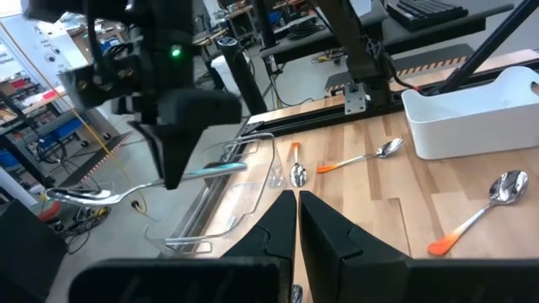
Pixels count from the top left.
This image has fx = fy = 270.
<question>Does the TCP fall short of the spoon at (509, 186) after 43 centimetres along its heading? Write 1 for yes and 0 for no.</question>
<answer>0</answer>
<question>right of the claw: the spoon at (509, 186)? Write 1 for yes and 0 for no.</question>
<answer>1</answer>
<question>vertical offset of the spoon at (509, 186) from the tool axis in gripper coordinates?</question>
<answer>10.6 centimetres down</answer>
